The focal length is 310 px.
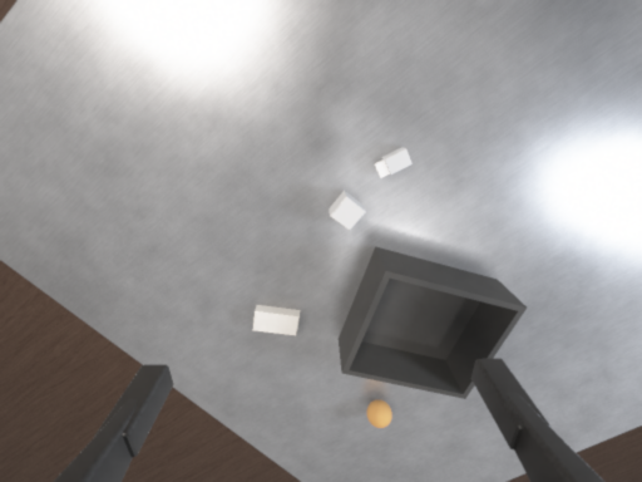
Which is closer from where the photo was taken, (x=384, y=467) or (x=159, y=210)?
(x=159, y=210)

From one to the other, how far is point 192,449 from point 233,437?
275 millimetres

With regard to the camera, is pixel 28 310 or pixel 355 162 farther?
pixel 28 310

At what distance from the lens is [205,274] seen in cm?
41.0

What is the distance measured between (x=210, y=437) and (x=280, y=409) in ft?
5.322

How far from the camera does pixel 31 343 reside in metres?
1.480

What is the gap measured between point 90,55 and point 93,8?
0.136ft

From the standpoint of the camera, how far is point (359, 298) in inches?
16.06

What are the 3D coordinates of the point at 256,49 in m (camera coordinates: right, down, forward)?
(-0.064, -0.191, 0.308)

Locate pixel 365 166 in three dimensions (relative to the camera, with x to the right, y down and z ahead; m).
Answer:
(0.051, -0.086, 0.357)

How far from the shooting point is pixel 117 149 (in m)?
0.344

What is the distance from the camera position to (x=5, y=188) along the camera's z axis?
359mm

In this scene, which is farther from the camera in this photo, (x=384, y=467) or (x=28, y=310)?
(x=28, y=310)

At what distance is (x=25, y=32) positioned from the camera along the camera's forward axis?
299 millimetres

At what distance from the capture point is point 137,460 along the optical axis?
1845mm

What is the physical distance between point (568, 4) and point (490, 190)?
186 mm

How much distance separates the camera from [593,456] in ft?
6.288

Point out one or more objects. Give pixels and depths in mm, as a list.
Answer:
- block (276, 320): 421 mm
- ball (379, 413): 478 mm
- plug (393, 162): 340 mm
- bin (424, 324): 446 mm
- cube (346, 210): 347 mm
